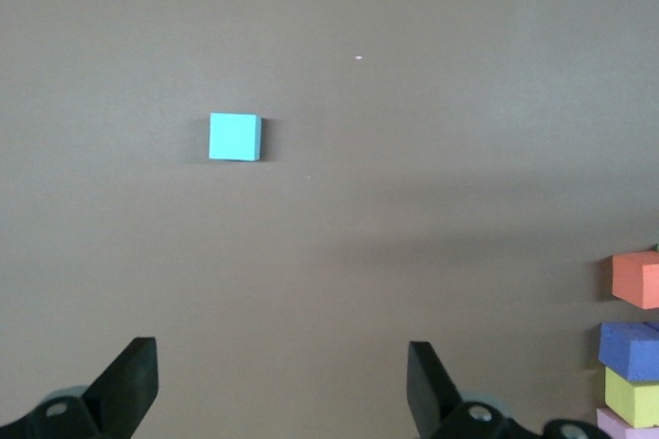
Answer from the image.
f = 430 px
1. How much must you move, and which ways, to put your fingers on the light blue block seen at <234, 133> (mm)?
About 87 mm to the left, 115 mm up and 395 mm forward.
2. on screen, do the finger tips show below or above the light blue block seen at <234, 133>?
The finger tips appear below the light blue block seen at <234, 133> in the picture.
